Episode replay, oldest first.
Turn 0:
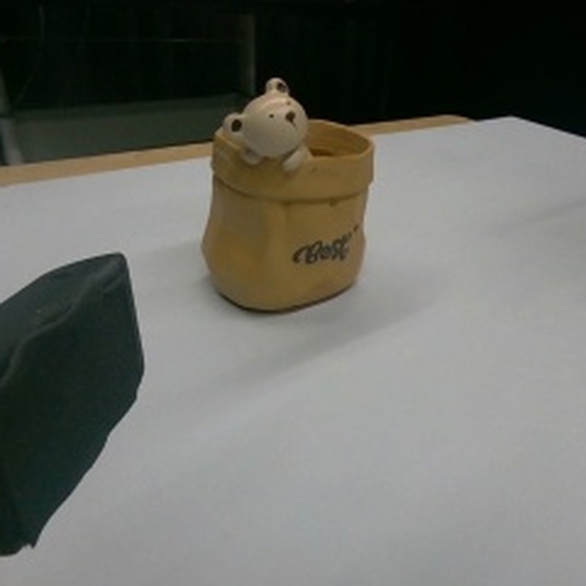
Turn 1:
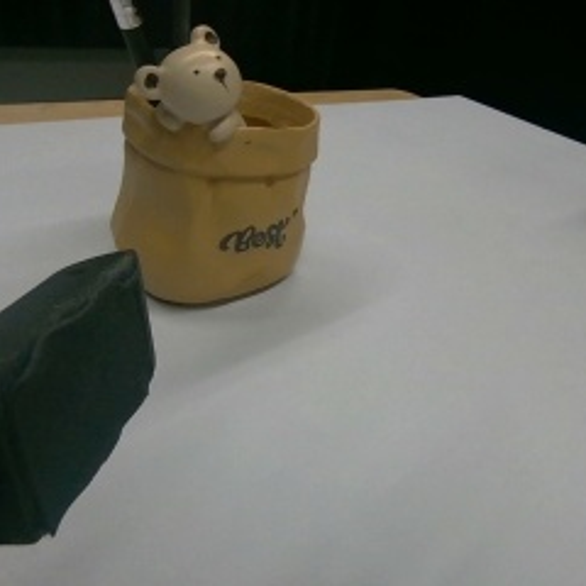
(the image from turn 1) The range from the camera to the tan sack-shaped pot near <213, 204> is 7.9 inches.
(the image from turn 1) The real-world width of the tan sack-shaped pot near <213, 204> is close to 2.9 inches.
